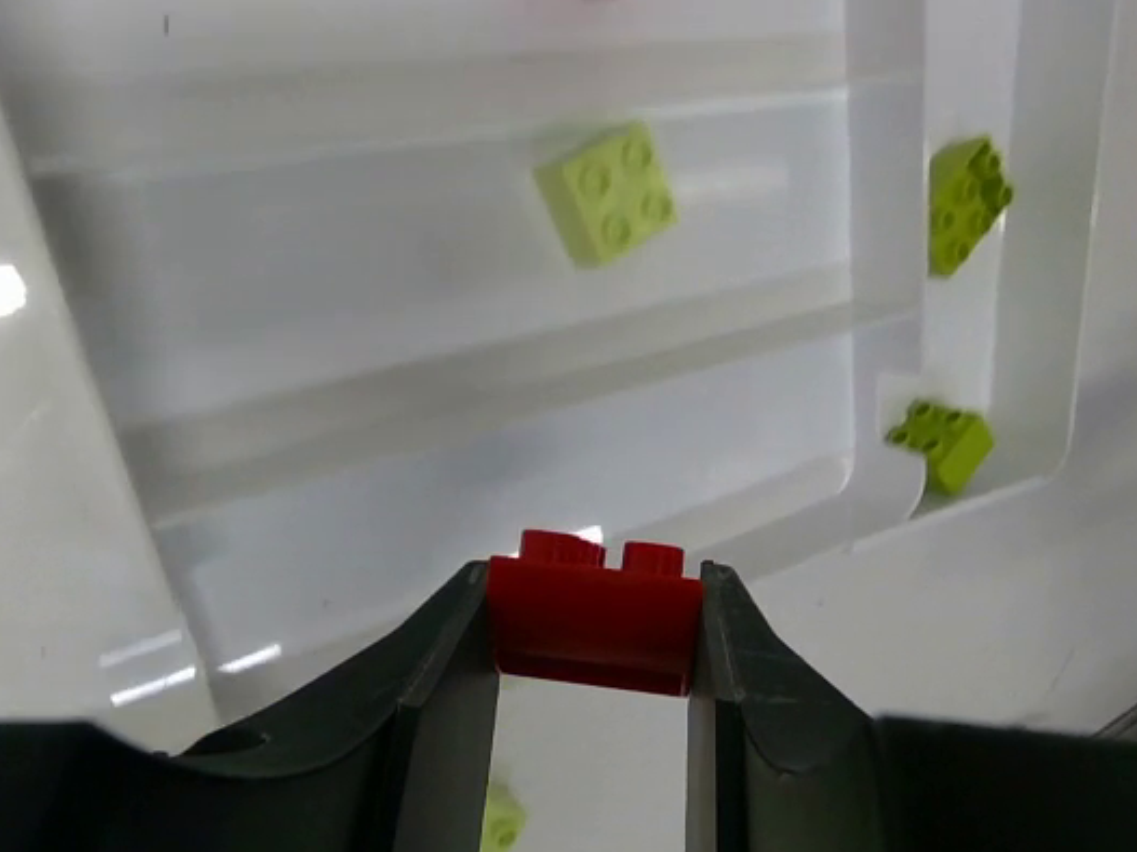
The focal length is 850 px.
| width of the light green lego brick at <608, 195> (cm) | 3.6 |
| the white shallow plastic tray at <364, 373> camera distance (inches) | 9.7 |
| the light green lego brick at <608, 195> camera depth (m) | 0.247 |
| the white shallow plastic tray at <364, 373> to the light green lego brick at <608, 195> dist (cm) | 8.8 |
